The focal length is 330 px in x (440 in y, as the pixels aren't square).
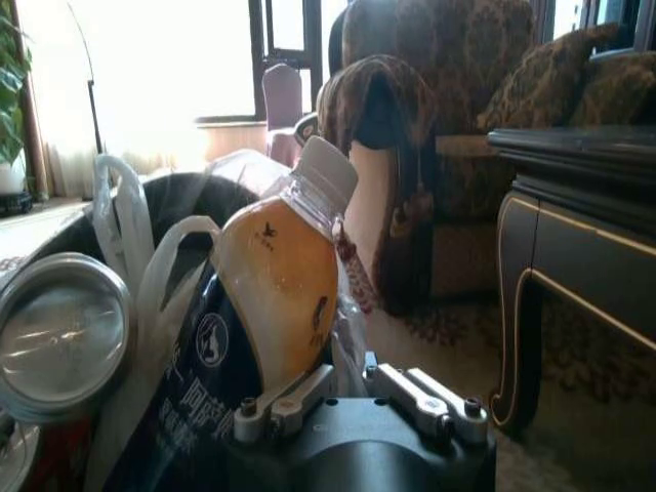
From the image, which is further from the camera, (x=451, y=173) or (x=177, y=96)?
(x=177, y=96)

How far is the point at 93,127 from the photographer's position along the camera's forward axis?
3.183 m

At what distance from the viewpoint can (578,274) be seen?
55.5 cm

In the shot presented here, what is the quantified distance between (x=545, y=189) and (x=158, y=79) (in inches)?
134.08

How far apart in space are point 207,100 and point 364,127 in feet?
9.624

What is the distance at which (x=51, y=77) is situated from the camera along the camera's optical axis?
3062 millimetres

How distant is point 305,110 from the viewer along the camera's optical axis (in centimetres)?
354.6

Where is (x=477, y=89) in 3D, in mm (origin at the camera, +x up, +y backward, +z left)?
(574, -1567, -688)

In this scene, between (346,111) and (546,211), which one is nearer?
(546,211)

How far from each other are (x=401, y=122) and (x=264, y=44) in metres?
2.859

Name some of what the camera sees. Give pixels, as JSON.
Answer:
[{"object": "dark blue wrapper", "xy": [199, 400]}, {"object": "can", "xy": [60, 333]}, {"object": "orange bottle", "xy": [282, 283]}]

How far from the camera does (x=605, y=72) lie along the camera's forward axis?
1.167m

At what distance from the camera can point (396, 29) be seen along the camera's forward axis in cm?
151.8

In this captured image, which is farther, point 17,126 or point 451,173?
point 17,126

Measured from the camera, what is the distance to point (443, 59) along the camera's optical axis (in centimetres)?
155.3

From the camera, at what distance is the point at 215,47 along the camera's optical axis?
3.353 metres

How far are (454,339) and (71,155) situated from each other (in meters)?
3.725

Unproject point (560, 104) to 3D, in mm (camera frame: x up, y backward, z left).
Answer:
(414, -1235, -853)
